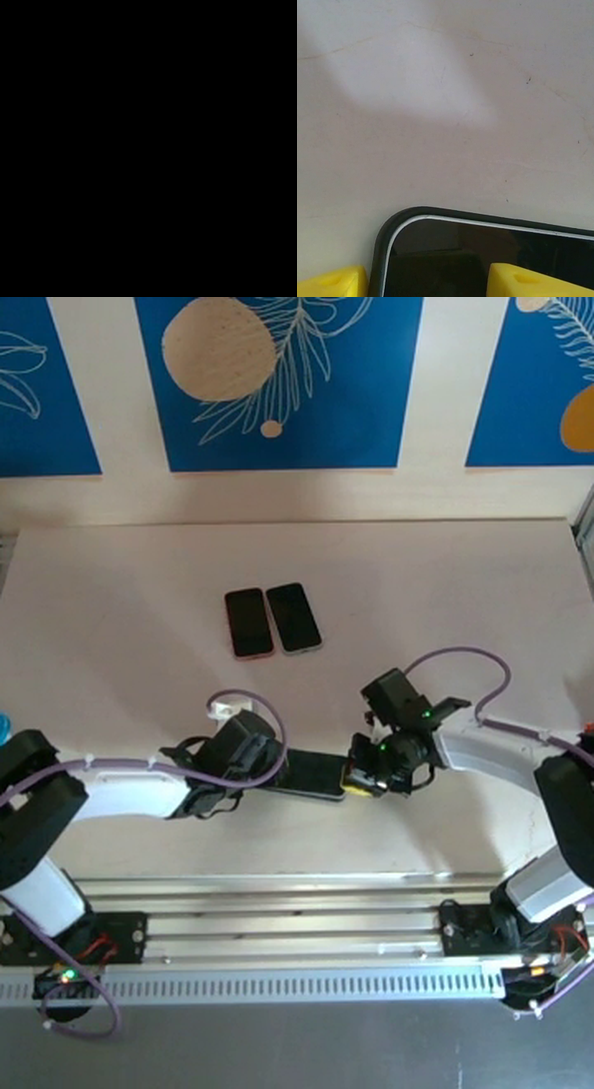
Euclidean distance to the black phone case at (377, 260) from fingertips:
1.6 centimetres.
